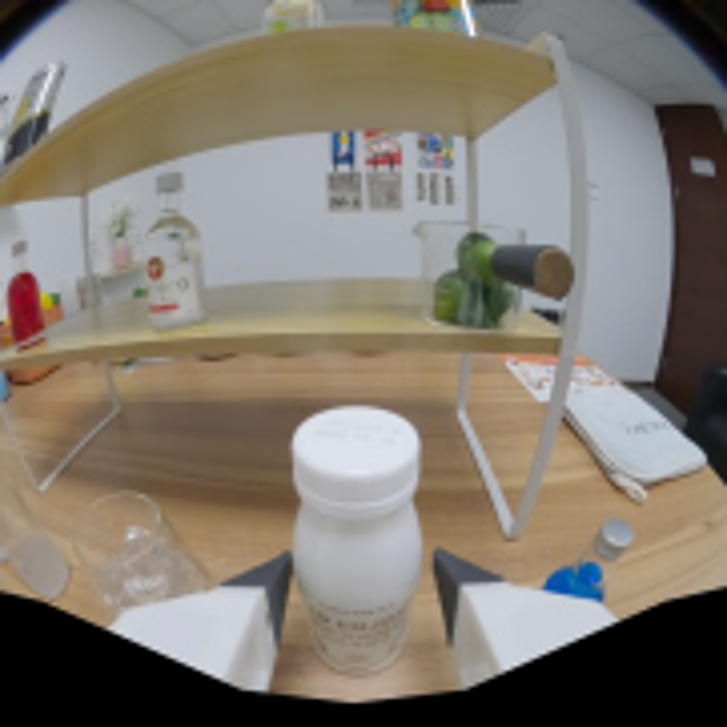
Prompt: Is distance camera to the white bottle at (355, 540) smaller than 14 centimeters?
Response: yep

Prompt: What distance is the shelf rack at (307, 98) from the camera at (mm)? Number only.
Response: 201

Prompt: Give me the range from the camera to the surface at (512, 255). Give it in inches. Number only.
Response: 5.2

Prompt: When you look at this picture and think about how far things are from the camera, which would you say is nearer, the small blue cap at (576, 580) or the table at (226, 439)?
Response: small blue cap

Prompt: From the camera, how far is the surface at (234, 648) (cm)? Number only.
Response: 5.3

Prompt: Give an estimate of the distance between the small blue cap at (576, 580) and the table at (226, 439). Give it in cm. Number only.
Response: 35.4

